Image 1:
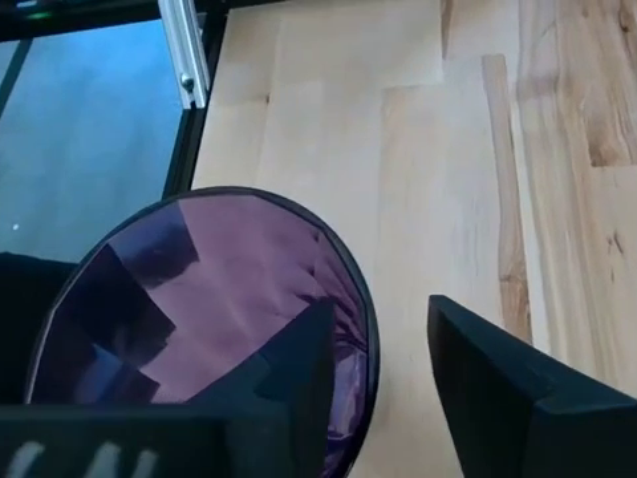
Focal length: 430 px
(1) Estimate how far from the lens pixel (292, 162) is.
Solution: 0.314 metres or so.
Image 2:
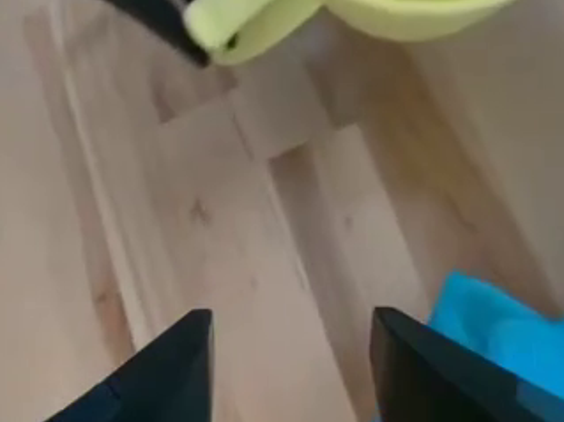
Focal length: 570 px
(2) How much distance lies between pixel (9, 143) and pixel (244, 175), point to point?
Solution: Looks like 0.138 metres.
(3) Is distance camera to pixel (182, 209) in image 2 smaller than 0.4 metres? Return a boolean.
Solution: True
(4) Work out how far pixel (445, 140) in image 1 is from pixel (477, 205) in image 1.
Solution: Around 0.053 metres, point to point.
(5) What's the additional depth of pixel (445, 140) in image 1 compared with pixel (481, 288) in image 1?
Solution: Pixel (445, 140) in image 1 is farther by 0.043 metres.
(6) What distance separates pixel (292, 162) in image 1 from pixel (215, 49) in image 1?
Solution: Around 0.146 metres.
